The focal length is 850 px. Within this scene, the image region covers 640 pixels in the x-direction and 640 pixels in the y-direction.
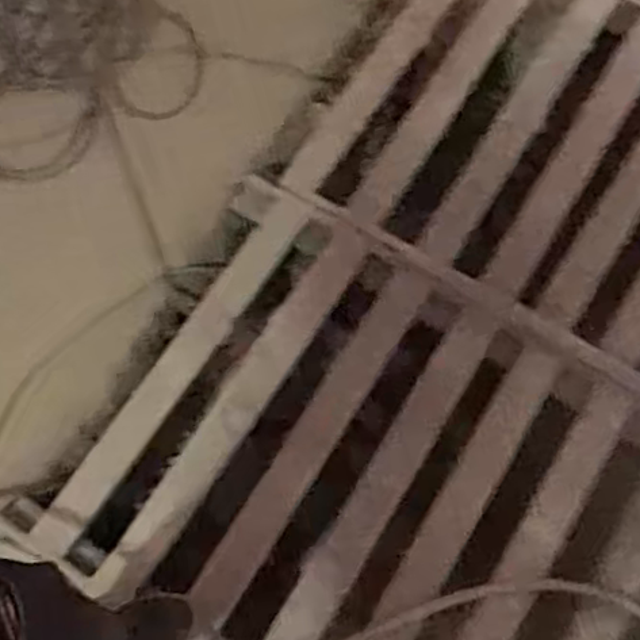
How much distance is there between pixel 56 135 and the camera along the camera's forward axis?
63.08 inches

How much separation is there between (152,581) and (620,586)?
28.91 inches

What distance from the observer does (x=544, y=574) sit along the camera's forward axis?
1351mm

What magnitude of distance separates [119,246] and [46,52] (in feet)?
1.47

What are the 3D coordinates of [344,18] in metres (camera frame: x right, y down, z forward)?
(0.049, -0.642, 1.832)

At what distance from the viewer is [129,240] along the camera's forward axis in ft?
5.13

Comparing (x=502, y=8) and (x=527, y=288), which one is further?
(x=502, y=8)

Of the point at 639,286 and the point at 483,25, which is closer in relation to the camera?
the point at 639,286

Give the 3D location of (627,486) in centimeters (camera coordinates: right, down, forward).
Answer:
(49.5, 27.1, 141.2)

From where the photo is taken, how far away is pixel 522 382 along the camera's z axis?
146.0cm

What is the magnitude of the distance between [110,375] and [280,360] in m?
0.30

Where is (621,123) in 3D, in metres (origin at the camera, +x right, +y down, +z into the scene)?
(0.586, -0.383, 1.716)

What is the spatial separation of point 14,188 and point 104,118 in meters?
0.22

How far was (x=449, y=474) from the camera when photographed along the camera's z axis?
140.6 cm

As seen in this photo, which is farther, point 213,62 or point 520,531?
point 213,62

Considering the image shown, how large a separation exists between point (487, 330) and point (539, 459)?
22.9 cm

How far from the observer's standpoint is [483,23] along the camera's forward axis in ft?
5.80

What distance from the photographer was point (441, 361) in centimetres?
147.0

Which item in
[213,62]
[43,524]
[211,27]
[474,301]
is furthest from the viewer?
[211,27]

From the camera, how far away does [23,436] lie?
141.6cm

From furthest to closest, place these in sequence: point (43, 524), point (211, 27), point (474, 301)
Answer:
point (211, 27) → point (474, 301) → point (43, 524)

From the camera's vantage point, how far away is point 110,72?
1648mm

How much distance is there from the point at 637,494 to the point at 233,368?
2.281ft
